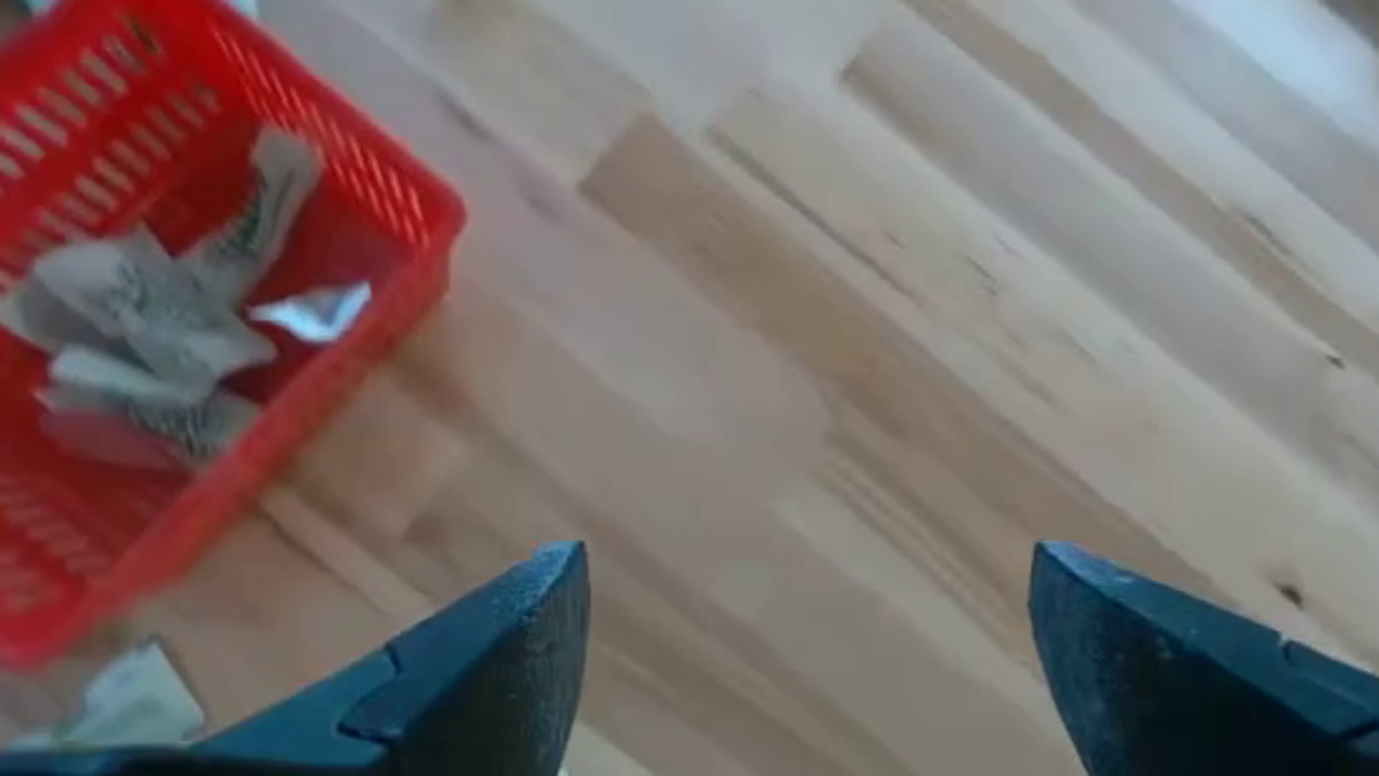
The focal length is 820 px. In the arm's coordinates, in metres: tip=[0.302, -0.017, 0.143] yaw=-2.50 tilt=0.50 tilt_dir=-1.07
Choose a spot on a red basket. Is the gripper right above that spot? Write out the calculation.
Red basket: pixel (26, 494)
Going straight down, the gripper lands at: (736, 554)
Offset right in the picture ≈ -0.204 m
Offset up in the picture ≈ 0.015 m
Picture right, in the arm's axes = (cos(yaw), sin(yaw)) = (cos(-2.50), sin(-2.50)) = (-0.801, -0.598)
Picture up, in the arm's axes = (-sin(yaw), cos(yaw)) = (0.598, -0.801)
Move = offset right × picture right + offset up × picture up = -0.204 × (-0.801, -0.598) + 0.015 × (0.598, -0.801) = (0.172, 0.110) m
Target = tip + move = (0.302, -0.017) + (0.172, 0.110) = (0.474, 0.093) m
Distance to move = √(0.172² + 0.110²) = 0.204 m
Lined up (within 0.02 m)? 0.204 ≥ 0.02, so no
